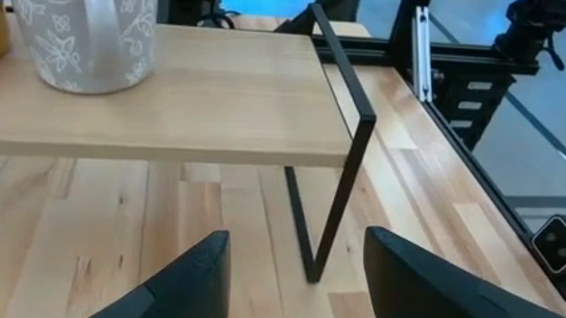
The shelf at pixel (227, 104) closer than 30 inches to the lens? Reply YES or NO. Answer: YES
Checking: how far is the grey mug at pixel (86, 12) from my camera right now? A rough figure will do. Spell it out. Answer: ten inches
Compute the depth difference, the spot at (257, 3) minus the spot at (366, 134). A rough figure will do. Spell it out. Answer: one hundred eight inches
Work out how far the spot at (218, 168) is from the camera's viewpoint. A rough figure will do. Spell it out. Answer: nineteen inches
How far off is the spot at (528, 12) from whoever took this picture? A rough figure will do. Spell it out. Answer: thirty-one inches
